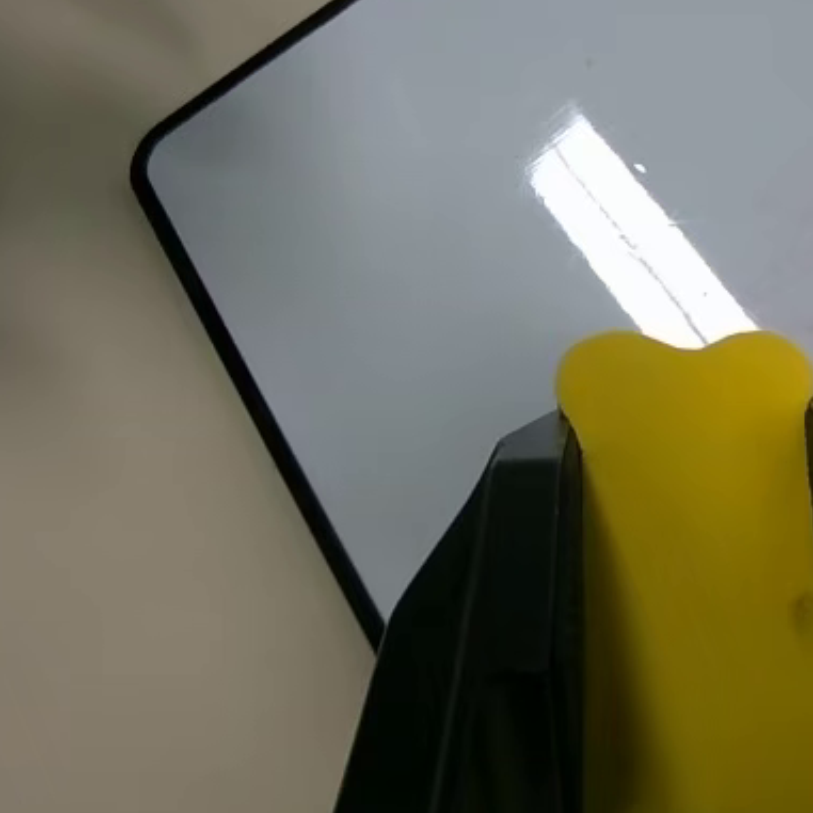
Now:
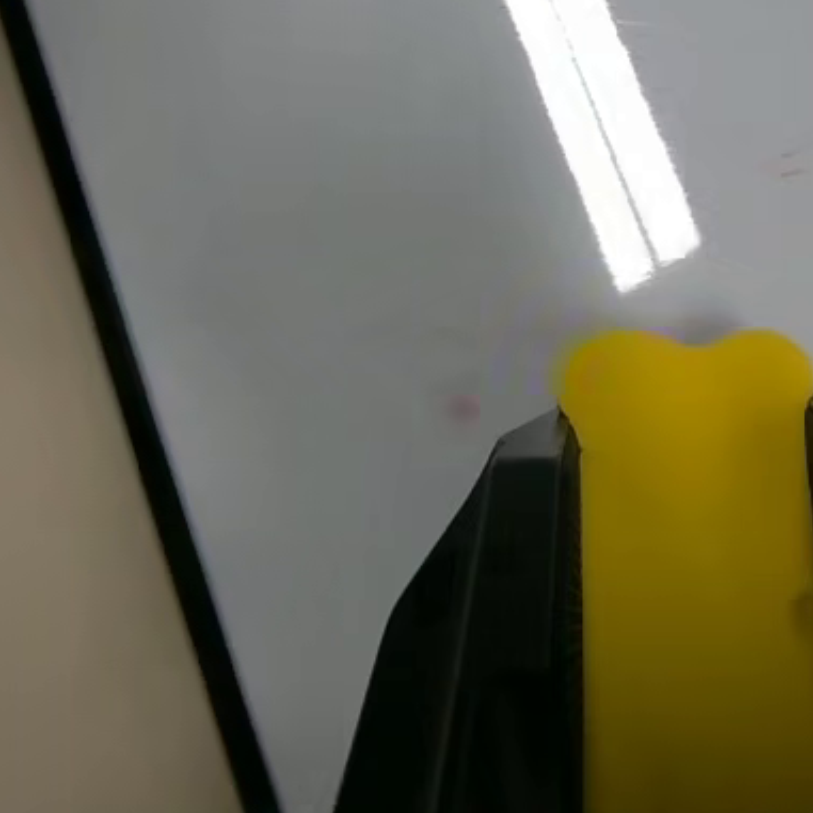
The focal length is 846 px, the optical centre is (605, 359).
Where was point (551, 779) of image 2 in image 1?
on the gripper
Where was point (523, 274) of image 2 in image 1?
hidden
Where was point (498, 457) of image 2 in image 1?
on the gripper
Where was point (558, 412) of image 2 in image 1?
on the gripper
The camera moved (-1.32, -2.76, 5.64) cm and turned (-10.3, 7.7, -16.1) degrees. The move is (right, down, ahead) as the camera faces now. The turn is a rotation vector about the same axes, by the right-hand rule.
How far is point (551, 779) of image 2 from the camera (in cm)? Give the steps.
Same point in image 1: it moves with the camera, so can't triangulate
Depth ≈ 6.3 cm
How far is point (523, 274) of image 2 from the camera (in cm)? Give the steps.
Same point in image 1: hidden, so can't triangulate
Depth ≈ 12.9 cm
